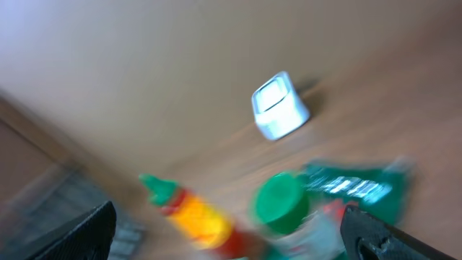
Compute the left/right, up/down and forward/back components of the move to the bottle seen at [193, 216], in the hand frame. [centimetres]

left by 4.9, down by 16.6, forward by 16.5

